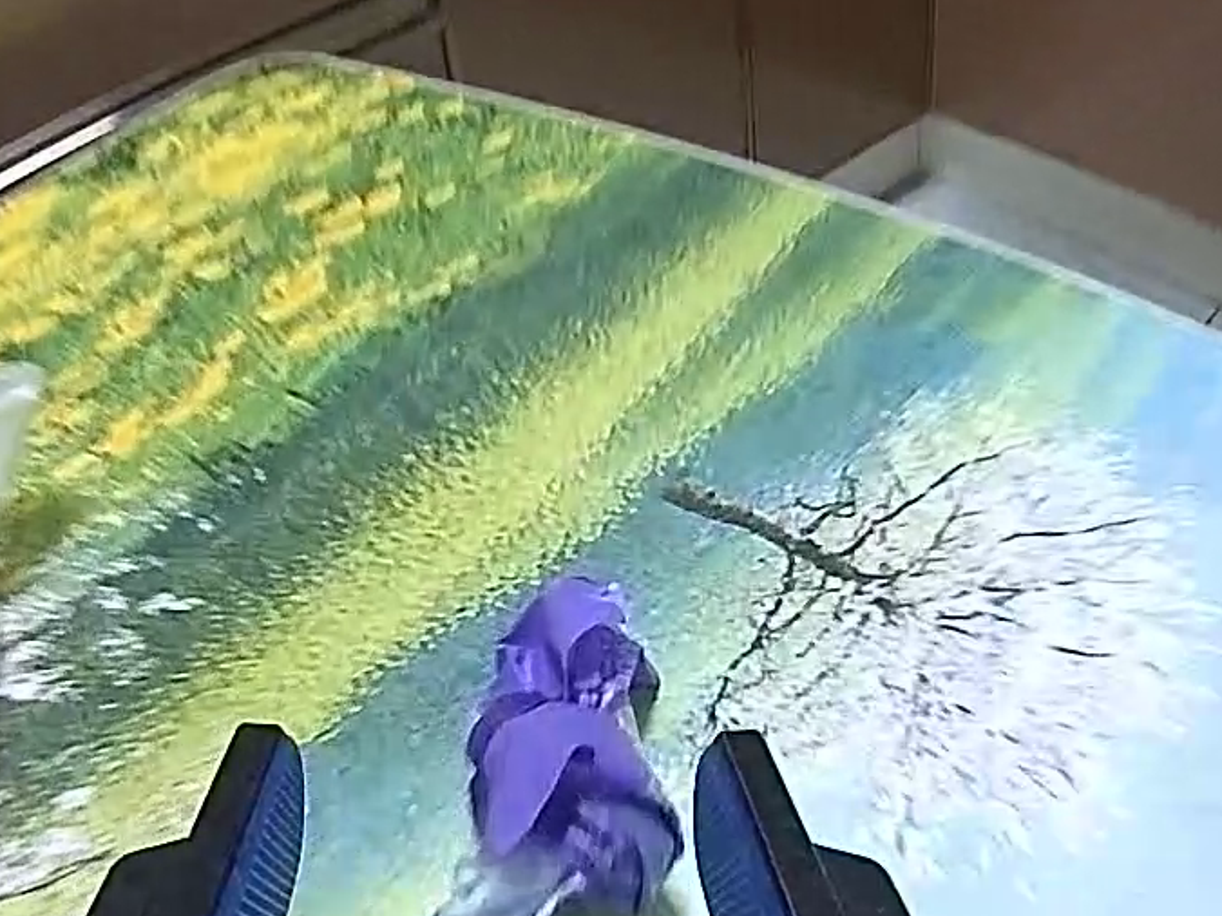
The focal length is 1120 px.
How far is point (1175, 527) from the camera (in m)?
0.210
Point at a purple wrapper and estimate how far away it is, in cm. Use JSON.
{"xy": [563, 761], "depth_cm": 15.9}
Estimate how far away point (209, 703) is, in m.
0.223
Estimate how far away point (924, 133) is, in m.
1.102
